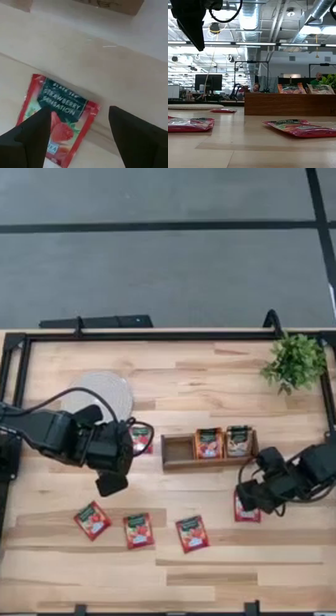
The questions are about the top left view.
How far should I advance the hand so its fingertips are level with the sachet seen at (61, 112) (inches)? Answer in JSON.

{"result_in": 0.9}

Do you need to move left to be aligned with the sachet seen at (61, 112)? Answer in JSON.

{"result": true}

